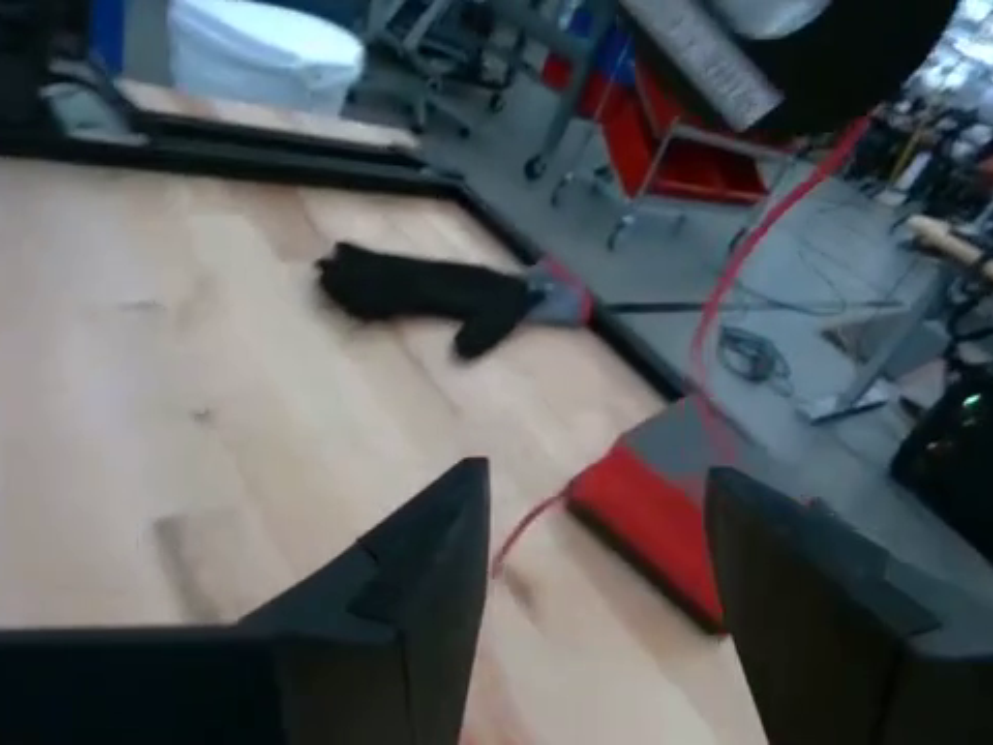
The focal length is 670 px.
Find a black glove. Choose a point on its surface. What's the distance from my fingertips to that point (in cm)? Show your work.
Where the fingertips would meet: at (604, 489), depth: about 10.9 cm
Black glove: at (381, 286), depth: about 45.9 cm
Forward = object depth - fingertip depth = 45.9 - 10.9 = 35.0 cm
Right of the fingertips: about -11.9 cm
Down from the fingertips: about -7.9 cm
Total distance = sqrt(forward^2 + right^2 + down^2) = sqrt(35.0^2 + (-11.9)^2 + (-7.9)^2) = 37.8 cm
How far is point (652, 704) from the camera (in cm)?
29.3
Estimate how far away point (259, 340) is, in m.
0.39
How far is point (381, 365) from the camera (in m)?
0.42
